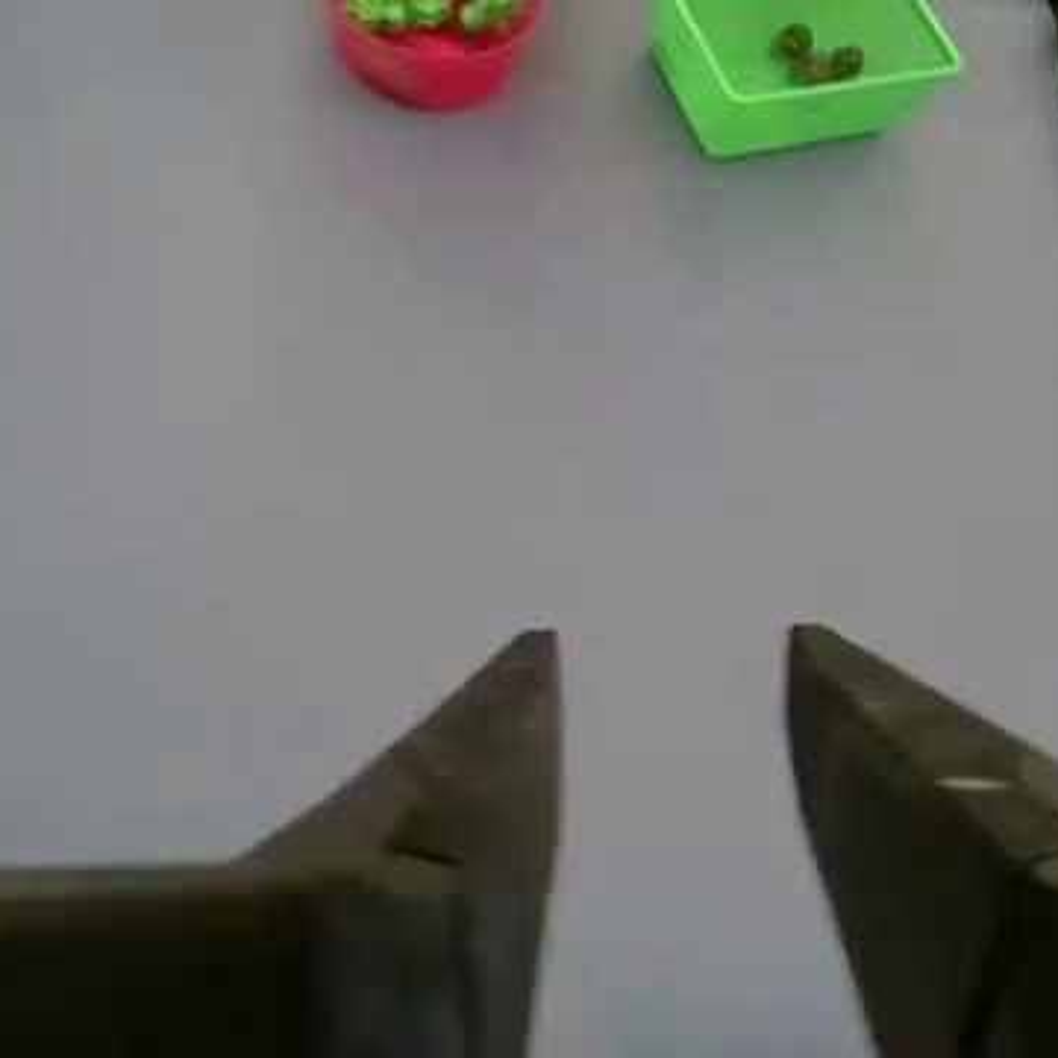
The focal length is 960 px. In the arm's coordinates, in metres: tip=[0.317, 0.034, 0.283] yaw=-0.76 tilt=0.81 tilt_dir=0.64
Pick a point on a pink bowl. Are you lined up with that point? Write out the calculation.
Pink bowl: at (427, 72)
Going straight down, the gripper lands at: (470, 886)
Offset right in the picture ≈ -0.042 m
Offset up in the picture ≈ 0.375 m
Picture right, in the arm's axes = (cos(yaw), sin(yaw)) = (cos(-0.76), sin(-0.76)) = (0.725, -0.689)
Picture up, in the arm's axes = (-sin(yaw), cos(yaw)) = (0.689, 0.725)
Move = offset right × picture right + offset up × picture up = -0.042 × (0.725, -0.689) + 0.375 × (0.689, 0.725) = (0.228, 0.301) m
Target = tip + move = (0.317, 0.034) + (0.228, 0.301) = (0.545, 0.335) m
Distance to move = √(0.228² + 0.301²) = 0.378 m
Lined up (within 0.02 m)? 0.378 ≥ 0.02, so no
